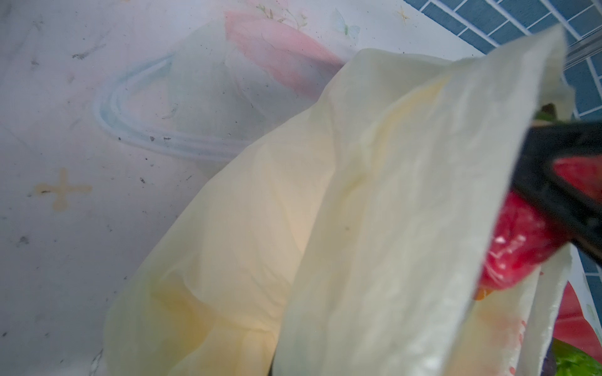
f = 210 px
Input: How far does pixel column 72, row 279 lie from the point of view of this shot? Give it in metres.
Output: I'd say 0.119 metres.
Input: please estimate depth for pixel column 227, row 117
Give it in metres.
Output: 0.177 metres, roughly.
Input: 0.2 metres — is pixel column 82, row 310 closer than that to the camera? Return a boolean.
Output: true
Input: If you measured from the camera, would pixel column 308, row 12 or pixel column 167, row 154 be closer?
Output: Pixel column 167, row 154 sits closer.
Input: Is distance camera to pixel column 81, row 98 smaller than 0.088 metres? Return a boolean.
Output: false
